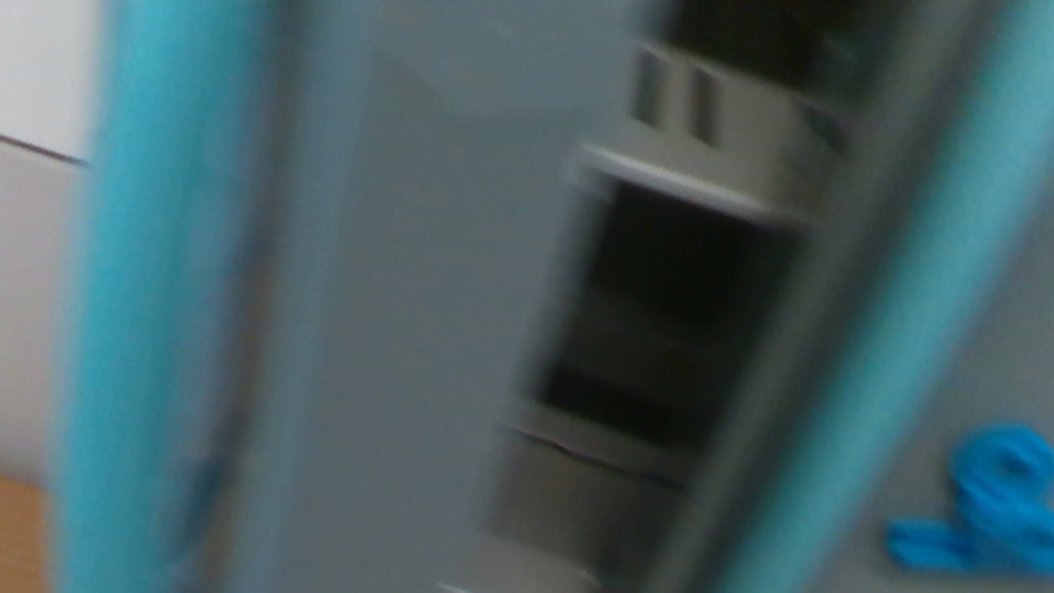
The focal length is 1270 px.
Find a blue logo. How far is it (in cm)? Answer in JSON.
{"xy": [994, 512], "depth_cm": 31.8}
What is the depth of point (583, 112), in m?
0.182
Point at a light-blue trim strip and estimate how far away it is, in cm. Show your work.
Location: (879, 355)
Edges: (877, 277), (971, 324)
Apparent span = √((971 - 877)² + (324 - 277)²) = 105 px
True span ≈ 2.2 cm
Depth = focal length × true span / apparent span = 1270 × 2.2 / 105 = 26.6 cm
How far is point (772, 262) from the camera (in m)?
0.328
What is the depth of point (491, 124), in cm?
17.8
